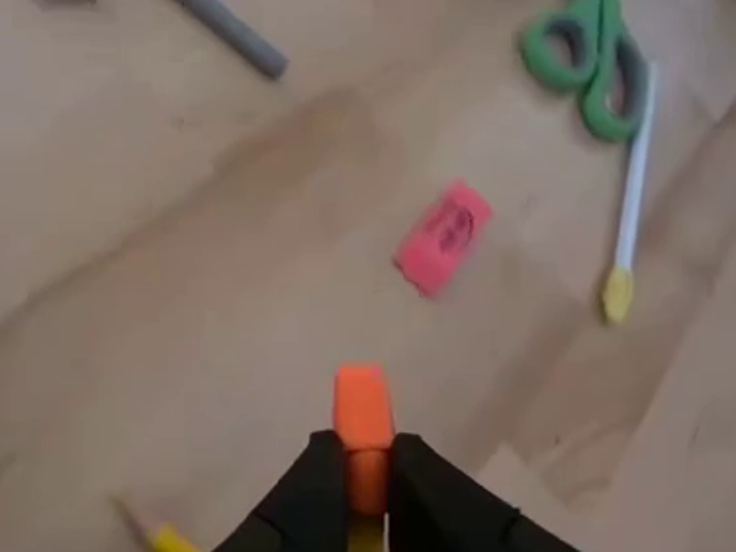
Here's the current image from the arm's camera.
Q: Does a 1 centimeter opening suffice to grasp the red eraser across its width?
A: no
Q: Need depth of the red eraser from the camera. [centimeters] Tell me briefly.
A: Roughly 24.2 centimeters.
